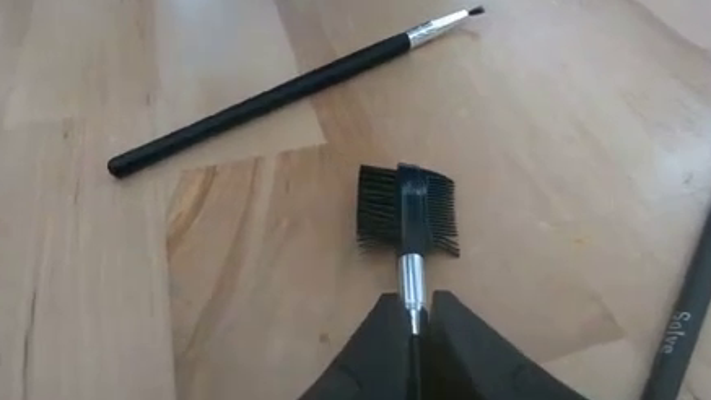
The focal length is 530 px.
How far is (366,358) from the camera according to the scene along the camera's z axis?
0.244 ft

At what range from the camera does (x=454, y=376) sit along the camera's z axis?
0.075m

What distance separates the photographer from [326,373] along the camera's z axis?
7.0 centimetres

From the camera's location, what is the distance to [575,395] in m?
0.066

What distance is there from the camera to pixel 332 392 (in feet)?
0.213

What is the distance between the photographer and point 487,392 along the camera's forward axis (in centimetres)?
6.6

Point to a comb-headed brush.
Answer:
(405,213)

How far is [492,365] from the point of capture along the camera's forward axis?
0.241 feet

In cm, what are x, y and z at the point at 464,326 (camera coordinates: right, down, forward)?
(1.9, 2.2, 8.9)

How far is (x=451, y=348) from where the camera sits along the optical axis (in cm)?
7.9

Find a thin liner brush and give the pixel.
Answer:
(287, 90)
